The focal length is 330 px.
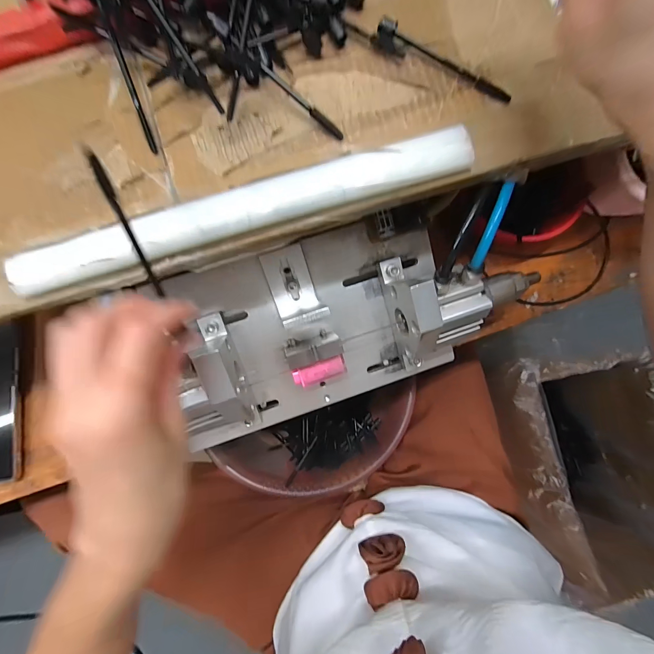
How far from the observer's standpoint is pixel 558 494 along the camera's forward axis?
0.600m

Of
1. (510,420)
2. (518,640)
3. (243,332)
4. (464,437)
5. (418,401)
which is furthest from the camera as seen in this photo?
(510,420)

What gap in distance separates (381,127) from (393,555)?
0.369 metres

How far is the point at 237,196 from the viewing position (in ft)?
0.652

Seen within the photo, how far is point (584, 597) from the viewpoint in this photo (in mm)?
588

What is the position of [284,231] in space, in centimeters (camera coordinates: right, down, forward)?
(-2.8, -6.2, 21.4)

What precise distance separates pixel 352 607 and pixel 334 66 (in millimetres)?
465

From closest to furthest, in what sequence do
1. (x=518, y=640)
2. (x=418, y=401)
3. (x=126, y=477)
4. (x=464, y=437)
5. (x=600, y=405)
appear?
(x=126, y=477)
(x=518, y=640)
(x=464, y=437)
(x=418, y=401)
(x=600, y=405)

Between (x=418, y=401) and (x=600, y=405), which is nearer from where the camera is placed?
(x=418, y=401)

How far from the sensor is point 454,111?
222mm

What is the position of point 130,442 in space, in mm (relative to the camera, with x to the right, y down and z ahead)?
(-87, 51, 144)

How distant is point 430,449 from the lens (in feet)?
1.595

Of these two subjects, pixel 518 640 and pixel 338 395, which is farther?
pixel 338 395

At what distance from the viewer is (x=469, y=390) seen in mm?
493

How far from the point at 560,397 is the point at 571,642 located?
0.924 meters

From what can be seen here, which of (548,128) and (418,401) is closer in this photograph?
(548,128)

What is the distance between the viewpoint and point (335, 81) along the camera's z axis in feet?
0.731

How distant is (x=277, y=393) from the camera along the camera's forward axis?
318 millimetres

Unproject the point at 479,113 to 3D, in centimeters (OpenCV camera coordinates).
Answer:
(10.4, -14.5, 22.4)

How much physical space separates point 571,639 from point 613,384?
0.826m

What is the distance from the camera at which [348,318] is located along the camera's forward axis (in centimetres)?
31.4

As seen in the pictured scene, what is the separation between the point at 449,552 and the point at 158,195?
42.0 centimetres
